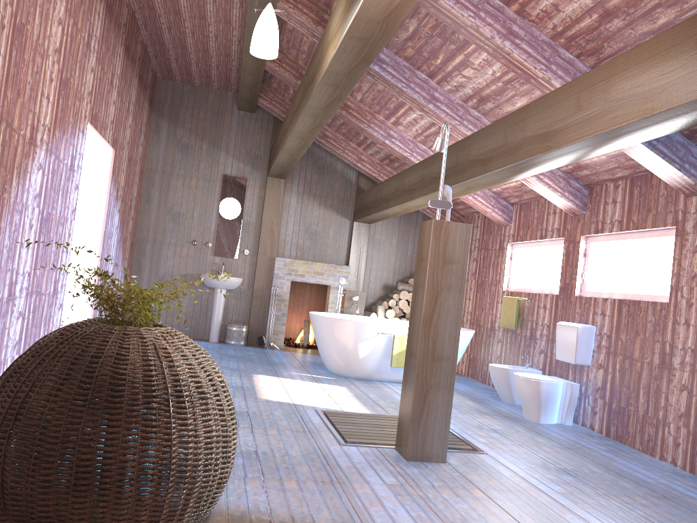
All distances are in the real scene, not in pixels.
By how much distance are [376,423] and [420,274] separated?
4.51ft

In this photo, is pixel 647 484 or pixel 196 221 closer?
pixel 647 484

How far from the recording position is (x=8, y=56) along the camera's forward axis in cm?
331

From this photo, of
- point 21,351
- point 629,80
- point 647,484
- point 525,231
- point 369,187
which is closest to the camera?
point 629,80

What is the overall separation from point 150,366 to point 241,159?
7.00 meters

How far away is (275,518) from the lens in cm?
255

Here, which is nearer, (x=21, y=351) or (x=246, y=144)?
(x=21, y=351)

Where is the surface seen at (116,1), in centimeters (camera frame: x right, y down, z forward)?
(-216, -242, 561)

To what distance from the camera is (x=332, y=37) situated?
13.0 ft

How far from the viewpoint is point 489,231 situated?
26.0ft

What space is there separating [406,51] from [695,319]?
315cm

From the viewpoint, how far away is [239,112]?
886cm

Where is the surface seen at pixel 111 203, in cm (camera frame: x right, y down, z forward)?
(-257, -63, 657)

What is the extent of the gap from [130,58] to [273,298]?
3626mm

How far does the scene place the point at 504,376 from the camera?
611 centimetres

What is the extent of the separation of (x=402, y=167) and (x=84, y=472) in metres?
6.82

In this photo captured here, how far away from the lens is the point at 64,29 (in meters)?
4.21

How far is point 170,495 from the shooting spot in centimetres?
208

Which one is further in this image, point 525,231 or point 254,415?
point 525,231

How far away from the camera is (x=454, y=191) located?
18.1 ft

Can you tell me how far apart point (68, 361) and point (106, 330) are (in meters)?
0.18

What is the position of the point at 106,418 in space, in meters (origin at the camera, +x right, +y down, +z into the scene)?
(-0.80, 0.52, 2.00)

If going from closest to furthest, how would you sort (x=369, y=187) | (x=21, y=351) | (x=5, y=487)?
(x=5, y=487) → (x=21, y=351) → (x=369, y=187)
